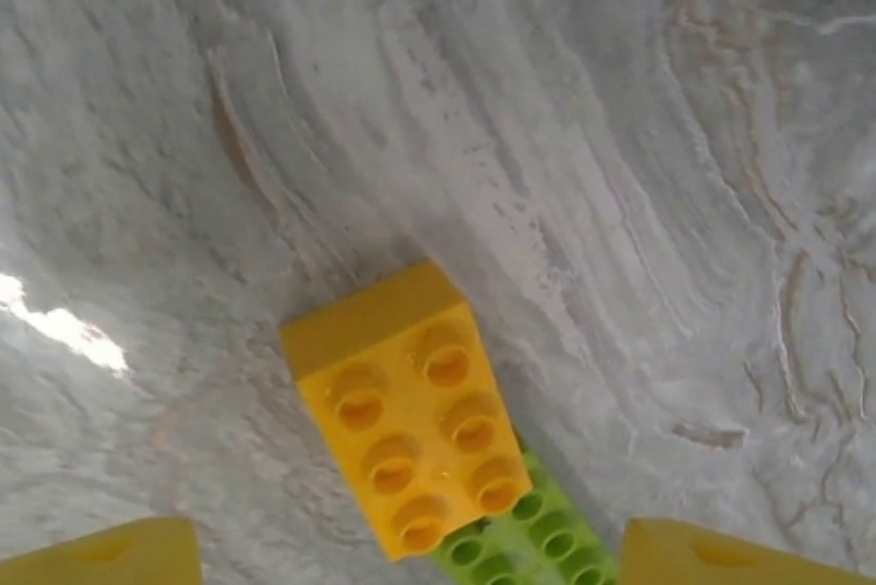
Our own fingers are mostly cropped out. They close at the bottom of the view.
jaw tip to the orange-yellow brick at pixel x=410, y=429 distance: 40 mm
